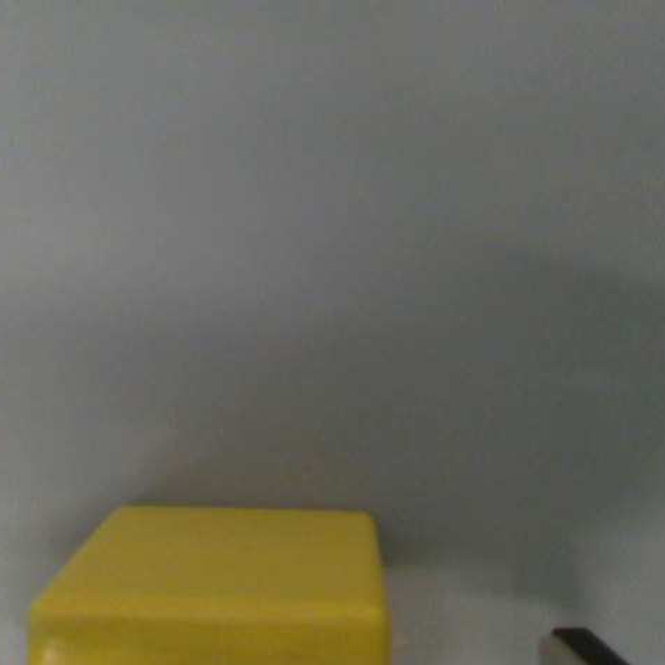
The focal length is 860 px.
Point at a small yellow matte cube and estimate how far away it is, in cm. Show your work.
Position in the image: (174, 592)
Edge pixels: (44, 592), (384, 592)
Span in the image = 384 - 44 = 340 px
Actual span ≈ 4.6 cm
Depth = focal length × actual span / span in the image = 860 × 4.6 / 340 = 11.6 cm
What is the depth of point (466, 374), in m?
0.146
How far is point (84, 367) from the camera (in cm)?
15.0
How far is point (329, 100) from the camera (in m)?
0.142
